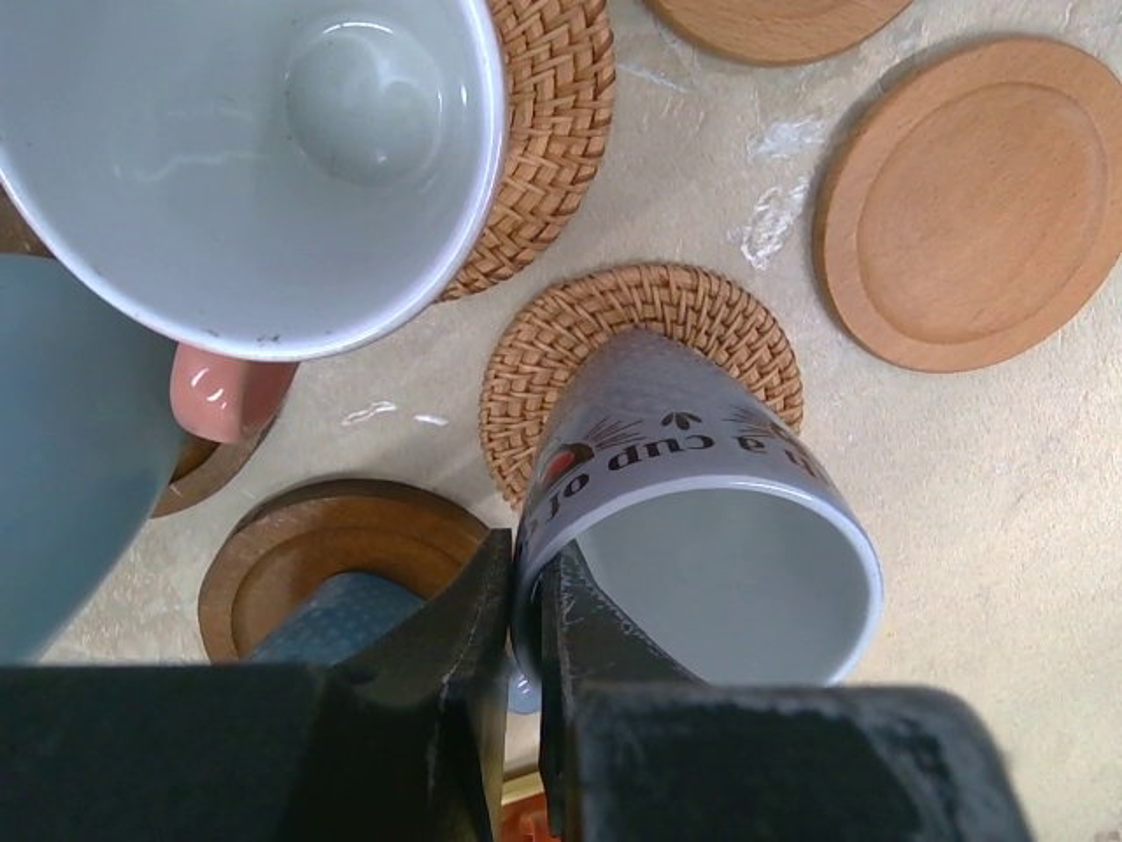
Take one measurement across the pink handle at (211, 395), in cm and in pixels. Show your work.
True span ≈ 2.2 cm
Opposite edges: (171, 388), (280, 407)
Span in the image = sqrt((280 - 171)^2 + (407 - 388)^2) = 111 px
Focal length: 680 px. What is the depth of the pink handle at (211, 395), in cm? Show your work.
Distance from the camera = focal length * true span / span in the image = 680 * 2.2 / 111 = 13.5 cm
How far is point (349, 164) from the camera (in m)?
0.166
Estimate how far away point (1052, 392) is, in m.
0.219
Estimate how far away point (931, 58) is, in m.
0.175
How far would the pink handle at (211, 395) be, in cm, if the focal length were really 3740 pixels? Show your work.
Distance from the camera = focal length * true span / span in the image = 3740 * 2.2 / 111 = 74.1 cm
